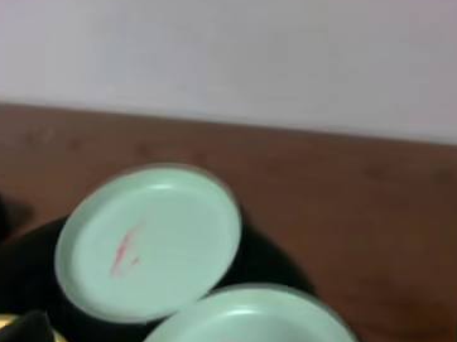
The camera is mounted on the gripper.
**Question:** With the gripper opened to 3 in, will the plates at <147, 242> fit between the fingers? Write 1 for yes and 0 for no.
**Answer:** 0

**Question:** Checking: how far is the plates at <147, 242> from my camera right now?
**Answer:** The camera is 42.1 cm from the plates at <147, 242>.

